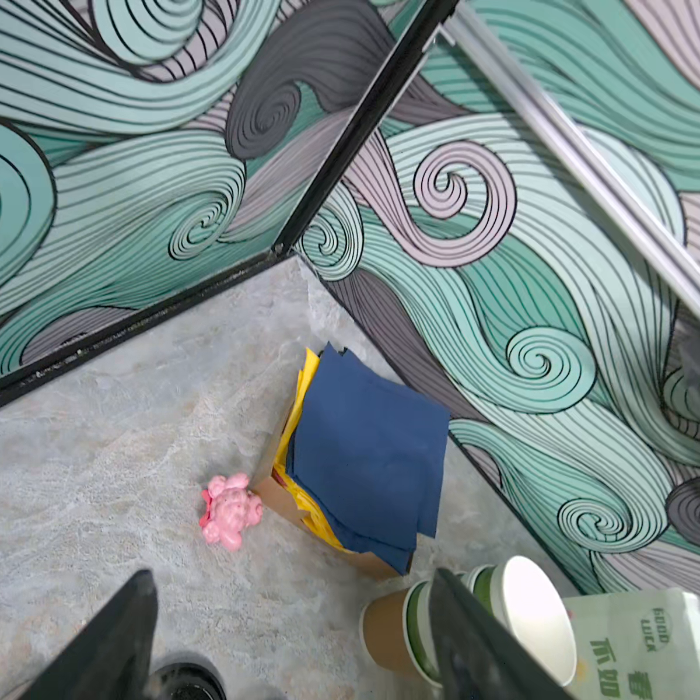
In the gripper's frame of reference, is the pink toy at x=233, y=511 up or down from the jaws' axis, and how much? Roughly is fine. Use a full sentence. The gripper's vertical error to the pink toy at x=233, y=511, expressed in its own frame, is 226 millimeters down.
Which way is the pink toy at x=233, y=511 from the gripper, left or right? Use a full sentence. Aligning the TCP with the pink toy at x=233, y=511 requires a shift to the left.
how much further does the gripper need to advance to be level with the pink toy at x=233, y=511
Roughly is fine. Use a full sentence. Moving straight along its axis, the tool tip reaches the level of the pink toy at x=233, y=511 after 238 millimeters.
